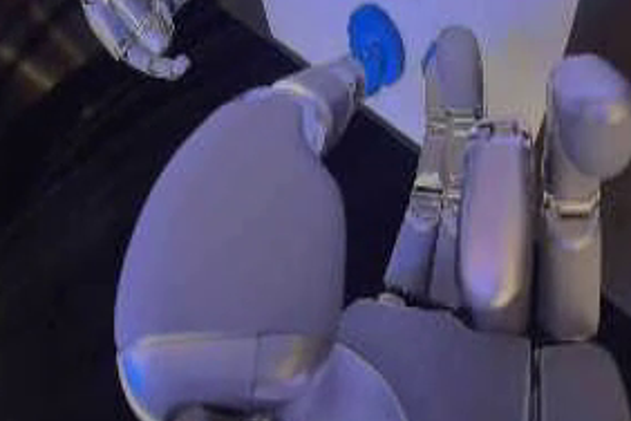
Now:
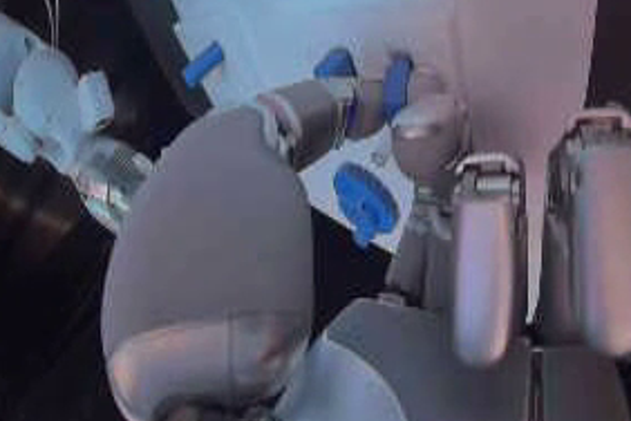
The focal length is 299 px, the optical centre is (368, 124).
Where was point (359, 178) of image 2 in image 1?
[375, 18]
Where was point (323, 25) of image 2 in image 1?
out of view
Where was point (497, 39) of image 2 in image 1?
out of view
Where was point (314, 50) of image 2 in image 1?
out of view
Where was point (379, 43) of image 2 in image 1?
out of view
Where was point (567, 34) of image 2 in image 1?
out of view
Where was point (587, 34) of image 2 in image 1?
out of view
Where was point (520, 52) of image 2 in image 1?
out of view
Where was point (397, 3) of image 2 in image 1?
out of view
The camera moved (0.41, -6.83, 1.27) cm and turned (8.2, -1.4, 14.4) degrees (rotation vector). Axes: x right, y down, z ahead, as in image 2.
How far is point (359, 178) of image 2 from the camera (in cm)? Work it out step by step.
Same point in image 1: (375, 18)
Lens distortion: too large to triangulate
Estimated depth ≈ 22.1 cm
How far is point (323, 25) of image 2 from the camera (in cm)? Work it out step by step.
Same point in image 1: out of view, so can't triangulate
Estimated depth ≈ 15.6 cm
